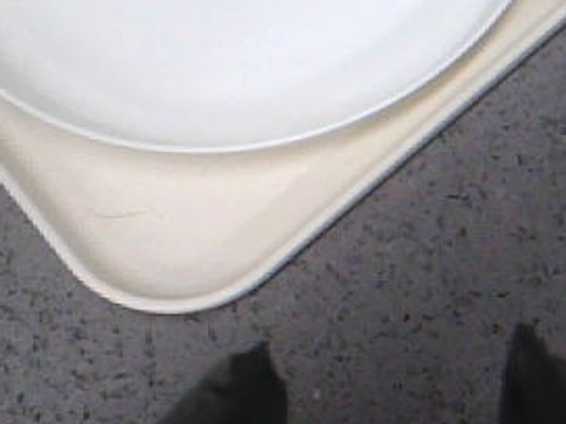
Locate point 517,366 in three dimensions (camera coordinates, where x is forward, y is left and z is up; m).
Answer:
(0.122, -0.028, -0.019)

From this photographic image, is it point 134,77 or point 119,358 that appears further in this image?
point 134,77

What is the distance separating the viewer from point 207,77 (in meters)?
0.28

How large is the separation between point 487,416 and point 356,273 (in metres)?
0.05

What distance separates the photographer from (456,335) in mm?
250

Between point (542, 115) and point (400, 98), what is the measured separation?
39 millimetres

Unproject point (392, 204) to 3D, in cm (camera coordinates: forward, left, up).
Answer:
(26.4, -2.8, 0.2)

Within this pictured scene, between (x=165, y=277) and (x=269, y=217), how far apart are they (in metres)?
0.03

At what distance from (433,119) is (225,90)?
59 mm

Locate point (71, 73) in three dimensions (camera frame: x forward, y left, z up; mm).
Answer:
(291, 58, 38)

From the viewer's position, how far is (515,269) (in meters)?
0.25

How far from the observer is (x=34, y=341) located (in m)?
0.27

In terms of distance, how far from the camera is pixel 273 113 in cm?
27.6

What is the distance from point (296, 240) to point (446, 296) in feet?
0.13

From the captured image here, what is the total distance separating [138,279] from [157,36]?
7.1 cm

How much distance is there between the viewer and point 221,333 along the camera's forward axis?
262 millimetres

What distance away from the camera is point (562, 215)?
0.26 meters

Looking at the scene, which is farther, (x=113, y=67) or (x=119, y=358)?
(x=113, y=67)

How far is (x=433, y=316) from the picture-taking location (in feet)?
0.83

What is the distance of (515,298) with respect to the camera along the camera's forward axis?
25.0 cm

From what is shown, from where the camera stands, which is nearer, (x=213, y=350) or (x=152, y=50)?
(x=213, y=350)
